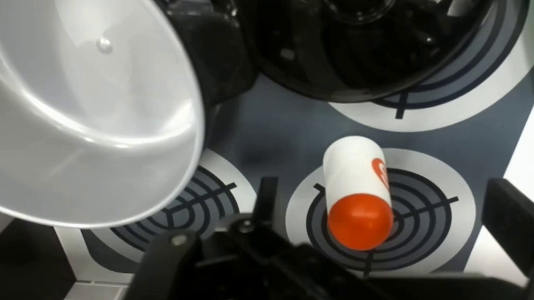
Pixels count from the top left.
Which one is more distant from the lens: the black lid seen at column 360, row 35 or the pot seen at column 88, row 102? The pot.
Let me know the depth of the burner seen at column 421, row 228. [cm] 24.6 cm.
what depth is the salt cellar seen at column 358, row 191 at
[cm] 17.2 cm.
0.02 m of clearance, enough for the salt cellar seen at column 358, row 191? Nope.
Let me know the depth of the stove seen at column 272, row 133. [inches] 8.2 in.
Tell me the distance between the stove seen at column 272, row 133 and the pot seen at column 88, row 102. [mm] 98 mm.
